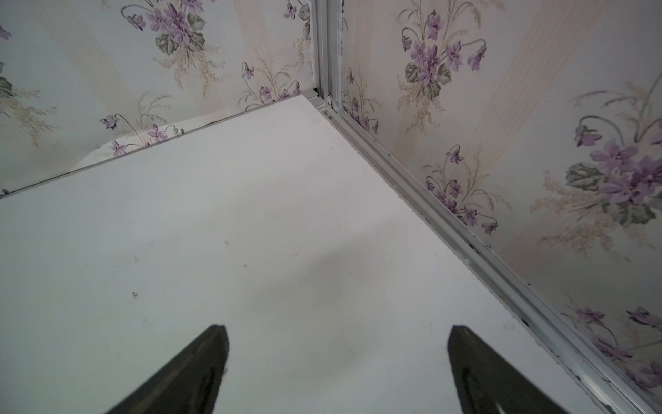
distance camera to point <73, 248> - 249 millimetres.
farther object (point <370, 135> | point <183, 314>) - Point <370, 135>.
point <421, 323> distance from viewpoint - 214 millimetres.
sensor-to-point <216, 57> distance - 352 millimetres.
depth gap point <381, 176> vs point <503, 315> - 97 millimetres.
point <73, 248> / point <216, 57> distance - 292 millimetres.
